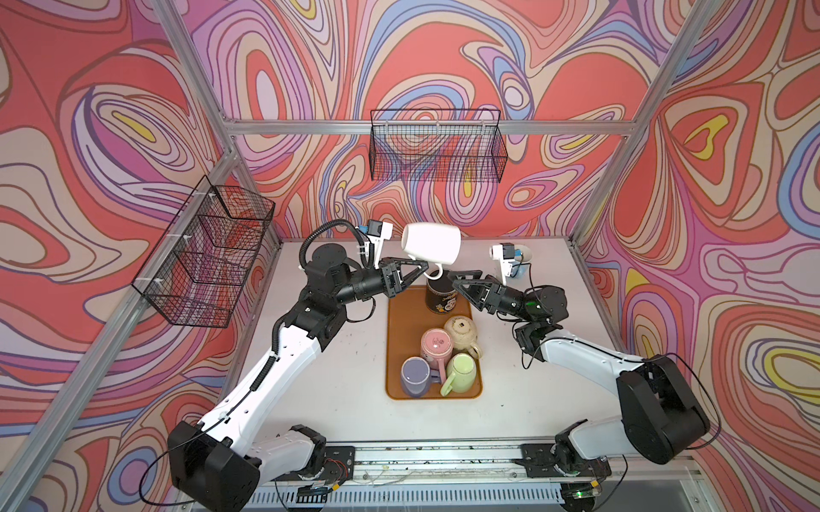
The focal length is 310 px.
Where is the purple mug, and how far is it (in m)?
(416, 373), 0.812 m
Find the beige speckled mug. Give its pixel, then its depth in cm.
(463, 330), 88.2 cm
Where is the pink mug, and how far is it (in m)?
(437, 343), 0.831 m
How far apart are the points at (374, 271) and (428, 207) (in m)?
0.636
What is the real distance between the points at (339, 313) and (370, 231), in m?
0.162
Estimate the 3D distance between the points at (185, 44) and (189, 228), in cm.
43.7
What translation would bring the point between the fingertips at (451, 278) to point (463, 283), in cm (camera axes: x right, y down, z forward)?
1.9, 0.9, -4.0
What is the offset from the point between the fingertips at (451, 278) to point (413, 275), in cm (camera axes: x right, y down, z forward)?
-8.1, -0.6, -5.2
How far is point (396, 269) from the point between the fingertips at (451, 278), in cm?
13.7
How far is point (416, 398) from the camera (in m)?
0.844
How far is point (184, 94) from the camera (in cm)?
77.7
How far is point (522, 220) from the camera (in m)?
1.210
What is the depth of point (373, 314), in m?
0.621
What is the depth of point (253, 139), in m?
0.947
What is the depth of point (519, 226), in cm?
124.0
